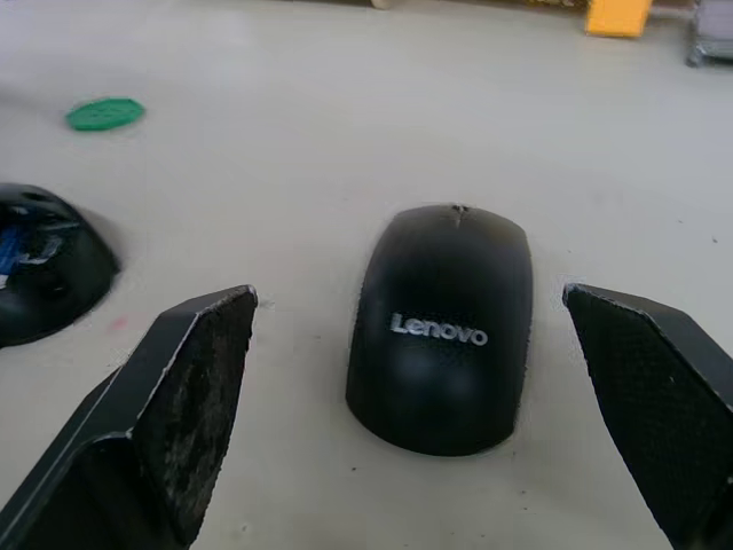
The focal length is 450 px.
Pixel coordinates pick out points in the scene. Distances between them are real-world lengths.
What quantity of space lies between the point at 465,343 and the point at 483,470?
3.8cm

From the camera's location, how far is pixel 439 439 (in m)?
0.13

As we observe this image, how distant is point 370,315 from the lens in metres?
0.15

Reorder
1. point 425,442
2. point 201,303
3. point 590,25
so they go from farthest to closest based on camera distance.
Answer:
point 590,25, point 425,442, point 201,303

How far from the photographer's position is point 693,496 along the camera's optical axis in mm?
64

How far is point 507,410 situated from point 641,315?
6.9cm

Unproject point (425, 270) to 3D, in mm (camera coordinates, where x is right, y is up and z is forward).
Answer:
(19, 0, 149)

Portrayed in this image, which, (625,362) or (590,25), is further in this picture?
(590,25)

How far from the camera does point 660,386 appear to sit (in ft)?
0.23

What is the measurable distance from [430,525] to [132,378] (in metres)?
0.09

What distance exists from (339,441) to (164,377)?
9.2 centimetres

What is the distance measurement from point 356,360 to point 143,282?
0.364 feet

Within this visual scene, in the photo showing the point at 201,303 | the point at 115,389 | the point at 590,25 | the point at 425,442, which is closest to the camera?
the point at 115,389

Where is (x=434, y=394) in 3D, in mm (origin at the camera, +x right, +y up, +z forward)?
(19, -35, 128)

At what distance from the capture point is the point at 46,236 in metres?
0.18

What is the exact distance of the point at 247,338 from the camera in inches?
3.86

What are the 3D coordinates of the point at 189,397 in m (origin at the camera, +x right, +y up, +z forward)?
(-0.026, -0.019, 0.067)

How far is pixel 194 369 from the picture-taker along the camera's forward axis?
68 mm

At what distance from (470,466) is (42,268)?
169 mm

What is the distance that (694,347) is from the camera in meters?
0.07

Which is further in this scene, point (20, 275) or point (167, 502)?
point (20, 275)

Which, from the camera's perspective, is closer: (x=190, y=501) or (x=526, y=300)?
(x=190, y=501)

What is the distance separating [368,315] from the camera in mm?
147
